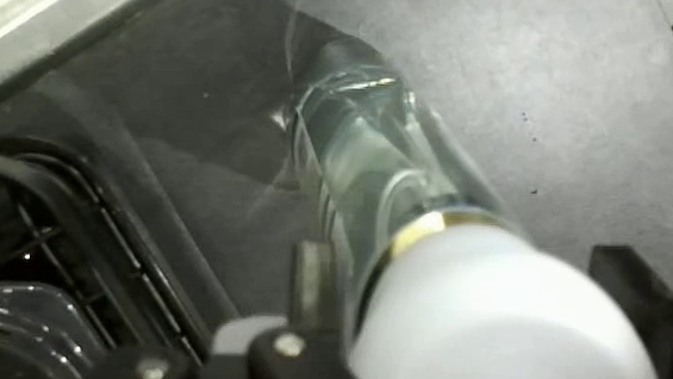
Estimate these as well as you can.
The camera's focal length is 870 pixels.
Q1. What's the camera's distance to the spot at pixel <123, 336>? I need it in cm. Just the number.
A1. 29.8

Q2. How far off is the spot at pixel <134, 106> from whoever took this picture? I need it in cm. Just the number.
A2. 32.3

Q3. I want to know how far the spot at pixel <134, 106> is from the spot at pixel <142, 199>. I need it in cm. Just the number.
A3. 3.6

Q4. Depth reading at the spot at pixel <605, 58>? I need it in cm. Just the number.
A4. 33.6

Q5. I'm wondering how far the spot at pixel <123, 336> is from the spot at pixel <194, 165>. I need it in cm. Just the number.
A5. 7.2

Q6. From the camera, how far is the spot at pixel <194, 165>? I need it in cm. Just the number.
A6. 33.2

